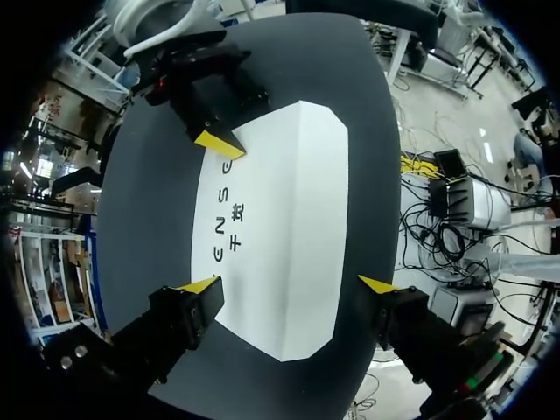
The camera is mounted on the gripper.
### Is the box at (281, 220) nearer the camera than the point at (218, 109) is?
Yes

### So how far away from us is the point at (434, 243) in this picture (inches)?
28.4 in

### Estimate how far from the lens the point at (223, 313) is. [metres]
0.145 m

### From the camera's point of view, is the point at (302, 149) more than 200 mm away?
No

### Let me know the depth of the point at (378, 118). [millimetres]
206 mm

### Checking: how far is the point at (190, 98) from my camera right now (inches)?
4.5 in

